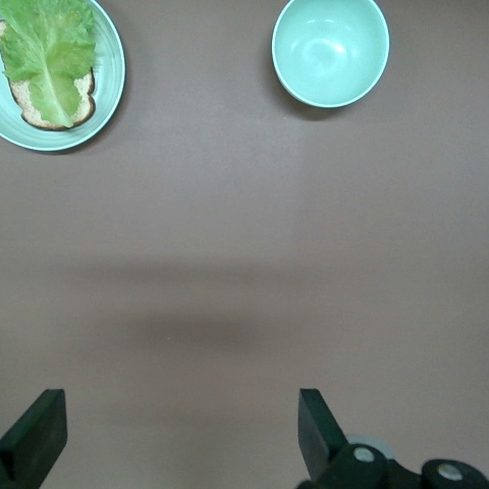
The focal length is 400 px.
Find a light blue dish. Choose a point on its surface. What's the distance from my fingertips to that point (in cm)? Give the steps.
Where the fingertips would meet: at (183, 398), depth ~ 16.4 cm
Light blue dish: at (330, 43), depth ~ 48.3 cm
Forward = object depth - fingertip depth = 48.3 - 16.4 = 31.9 cm
Right of the fingertips ~ 16.1 cm
Down from the fingertips ~ -31.6 cm
Total distance = sqrt(forward**2 + right**2 + down**2) = sqrt(31.9**2 + 16.1**2 + (-31.6)**2) = 47.7 cm
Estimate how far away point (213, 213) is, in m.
0.53
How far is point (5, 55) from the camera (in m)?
0.47
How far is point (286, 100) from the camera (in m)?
0.51
